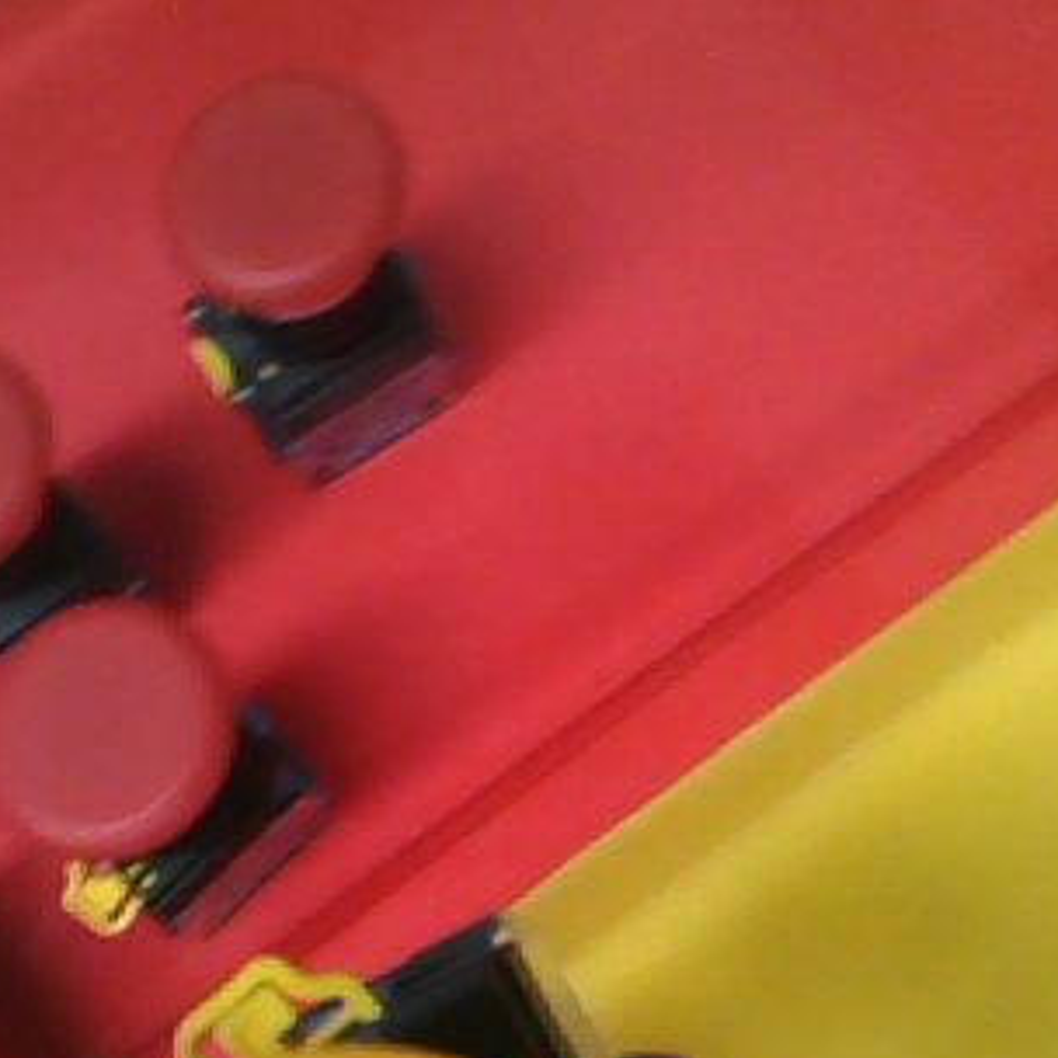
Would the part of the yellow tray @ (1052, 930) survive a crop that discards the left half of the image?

Yes

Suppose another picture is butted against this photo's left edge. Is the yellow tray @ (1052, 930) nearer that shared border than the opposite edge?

No

